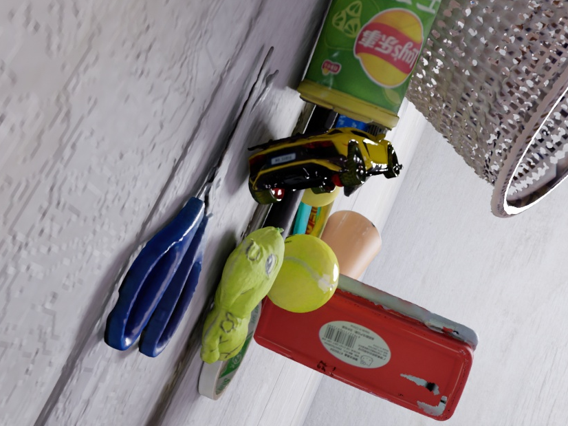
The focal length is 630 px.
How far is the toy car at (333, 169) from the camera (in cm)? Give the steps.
Edges: (248, 172), (396, 155)
Physical size ≈ 10.0 cm
Apparent size = sqrt((396 - 248)^2 + (172 - 155)^2) = 149 px
Distance from the camera = focal length * physical size / apparent size = 630 * 10.0 / 149 = 42.3 cm
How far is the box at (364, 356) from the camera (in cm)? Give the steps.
Edges: (265, 300), (466, 382)
Physical size ≈ 21.1 cm
Apparent size = sqrt((466 - 265)^2 + (382 - 300)^2) = 217 px
Distance from the camera = focal length * physical size / apparent size = 630 * 21.1 / 217 = 61.3 cm
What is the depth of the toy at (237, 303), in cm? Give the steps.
Edges: (272, 227), (205, 363)
Physical size ≈ 10.2 cm
Apparent size = sqrt((272 - 205)^2 + (363 - 227)^2) = 152 px
Distance from the camera = focal length * physical size / apparent size = 630 * 10.2 / 152 = 42.3 cm
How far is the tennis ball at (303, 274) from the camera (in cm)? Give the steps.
Edges: (318, 237), (293, 312)
Physical size ≈ 6.7 cm
Apparent size = sqrt((318 - 293)^2 + (312 - 237)^2) = 79 px
Distance from the camera = focal length * physical size / apparent size = 630 * 6.7 / 79 = 53.4 cm
